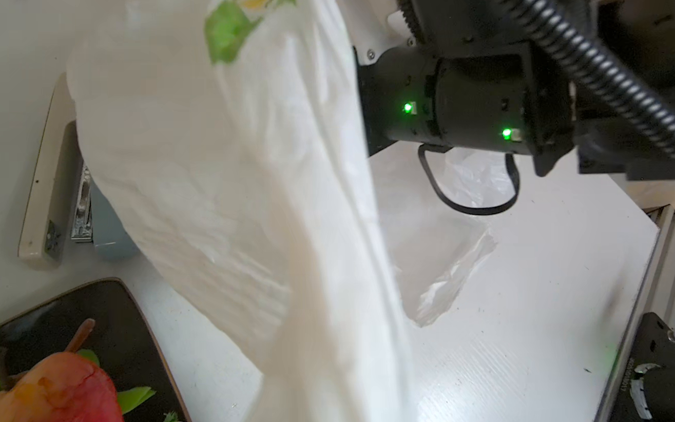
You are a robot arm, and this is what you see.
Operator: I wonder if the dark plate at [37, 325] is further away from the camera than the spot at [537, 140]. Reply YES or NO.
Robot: YES
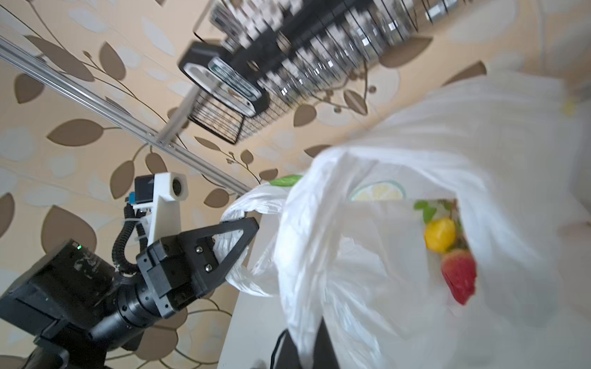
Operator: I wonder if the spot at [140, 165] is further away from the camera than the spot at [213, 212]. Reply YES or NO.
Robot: NO
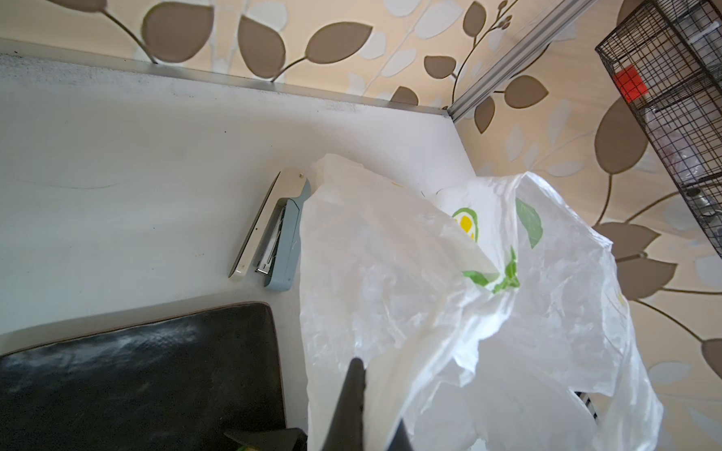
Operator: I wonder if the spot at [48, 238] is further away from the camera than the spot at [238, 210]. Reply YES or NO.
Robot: NO
